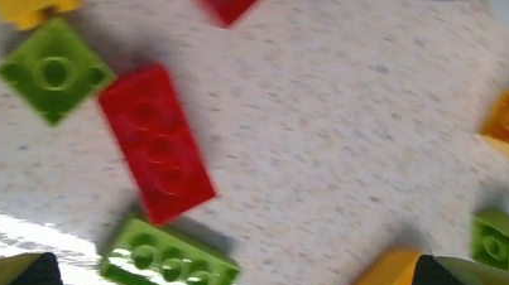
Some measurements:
Looking at the picture, are the fingertips to the right or to the left of the small green brick at 503,240?
=> left
If the gripper moves 31 centimetres straight forward, do its fingertips overshoot the position level with the small green brick at 503,240?
=> Yes.
